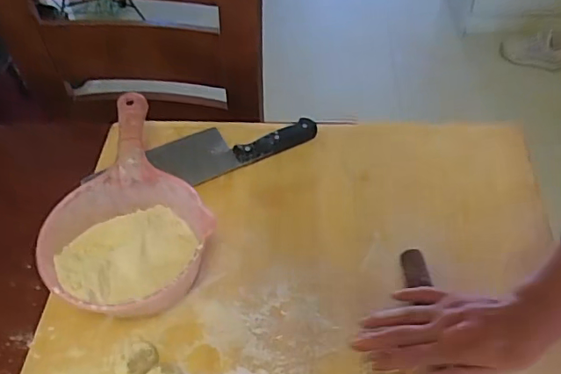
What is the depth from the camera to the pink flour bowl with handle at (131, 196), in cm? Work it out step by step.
Edge pixels: (146, 99), (40, 278)
True size across the view: about 22.2 cm
Apparent size = sqrt((146 - 40)^2 + (278 - 99)^2) = 208 px
Focal length: about 490 px
Depth = focal length * true size / apparent size = 490 * 22.2 / 208 = 52.3 cm
